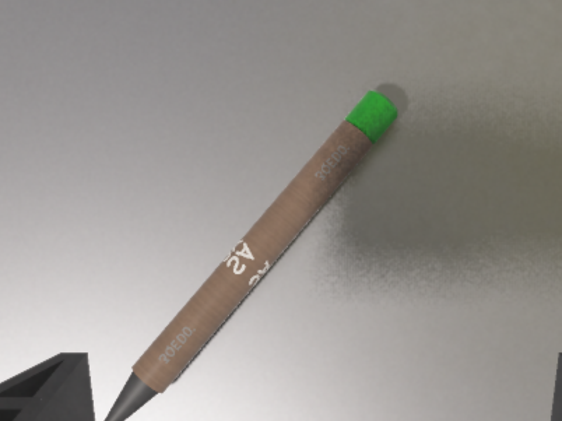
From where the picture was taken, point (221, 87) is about 20.7 centimeters away.
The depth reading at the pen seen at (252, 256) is 18.8 centimeters.
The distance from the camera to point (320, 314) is 19.4 centimeters.
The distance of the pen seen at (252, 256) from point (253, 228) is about 0.7 centimeters.
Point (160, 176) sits 20.4 centimeters from the camera.
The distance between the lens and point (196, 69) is 20.8 centimeters.
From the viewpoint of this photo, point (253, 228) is 19.1 centimeters away.
